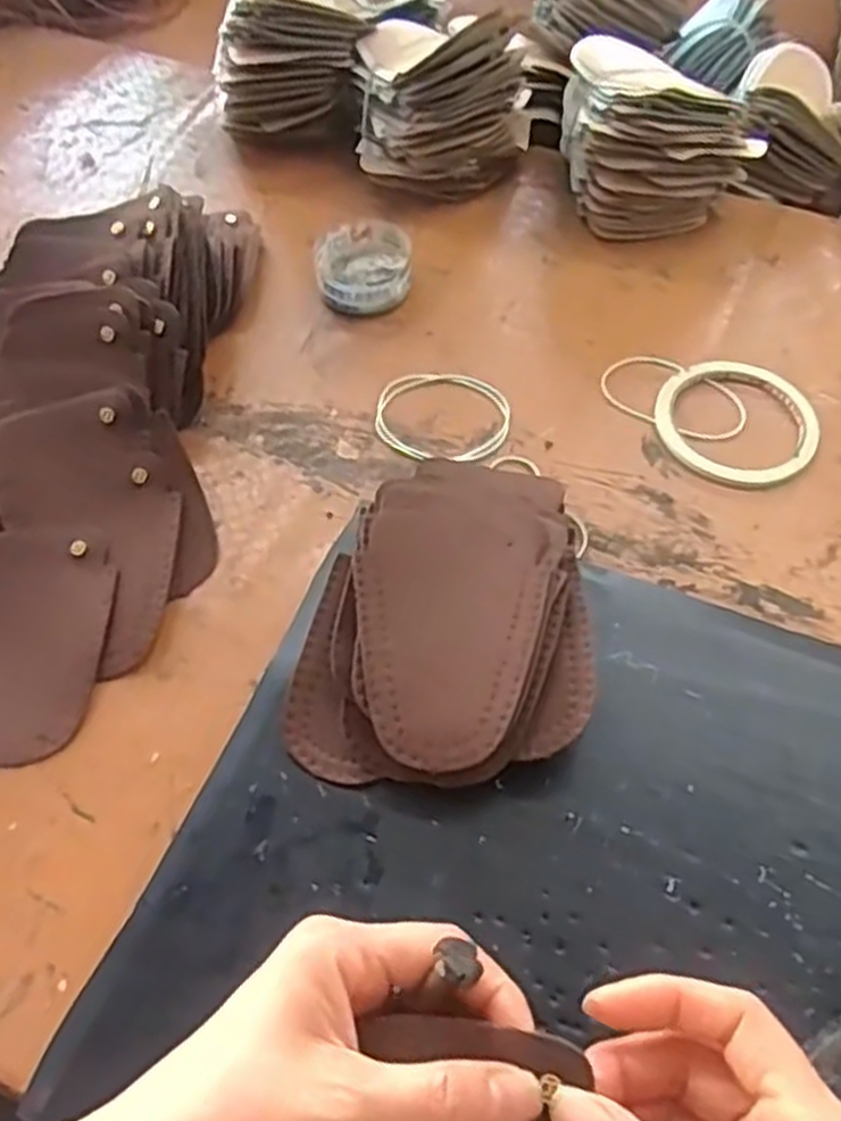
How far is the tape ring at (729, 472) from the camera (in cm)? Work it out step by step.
Edges: (652, 423), (819, 423)
Real size ≈ 10.1 cm
Size in pixels = 819 - 652 = 167 px
Focal length ≈ 880 px
Depth = focal length * real size / size in pixels = 880 * 10.1 / 167 = 53.2 cm
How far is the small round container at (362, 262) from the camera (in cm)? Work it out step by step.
Edges: (362, 221), (362, 317)
Real size ≈ 6.5 cm
Size in pixels = 317 - 221 = 96 px
Depth = focal length * real size / size in pixels = 880 * 6.5 / 96 = 59.6 cm
